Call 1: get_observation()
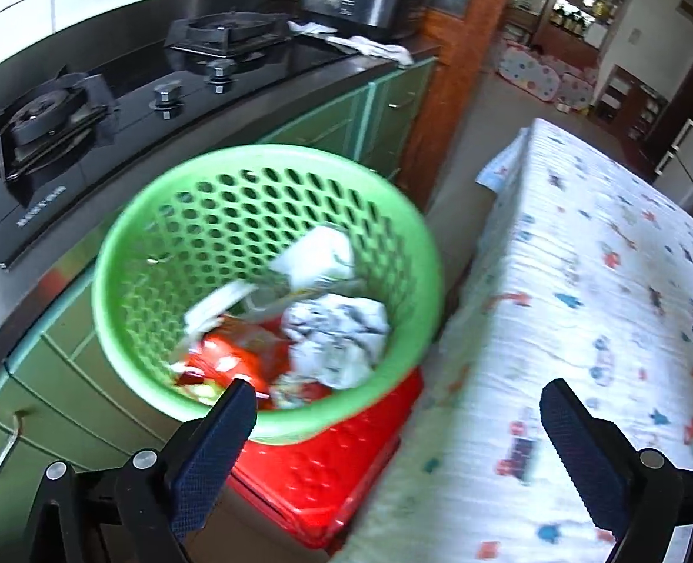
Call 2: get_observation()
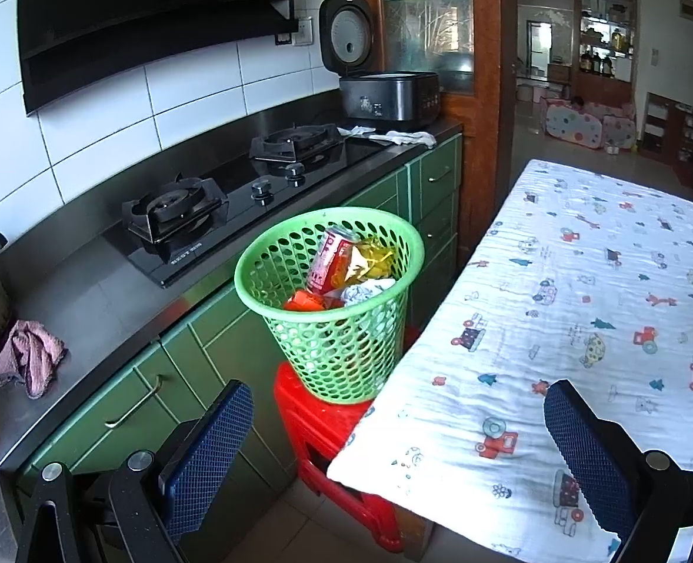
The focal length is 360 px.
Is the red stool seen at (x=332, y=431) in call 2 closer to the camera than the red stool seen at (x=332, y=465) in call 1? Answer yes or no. No.
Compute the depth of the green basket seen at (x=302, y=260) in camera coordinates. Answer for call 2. 62.7 cm.
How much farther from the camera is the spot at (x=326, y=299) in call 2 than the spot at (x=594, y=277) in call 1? 15.5 cm.
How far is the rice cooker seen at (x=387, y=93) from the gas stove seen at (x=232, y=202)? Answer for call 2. 57.0 cm.
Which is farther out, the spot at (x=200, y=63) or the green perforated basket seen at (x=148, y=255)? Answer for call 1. The spot at (x=200, y=63).
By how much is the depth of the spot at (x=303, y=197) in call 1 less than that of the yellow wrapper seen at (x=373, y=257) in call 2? 16.5 cm.
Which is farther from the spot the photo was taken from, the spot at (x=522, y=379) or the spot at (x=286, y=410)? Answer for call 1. The spot at (x=522, y=379).
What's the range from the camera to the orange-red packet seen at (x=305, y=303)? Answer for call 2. 44.5 cm.
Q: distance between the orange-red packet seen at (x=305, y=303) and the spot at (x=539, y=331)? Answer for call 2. 27.5 cm.
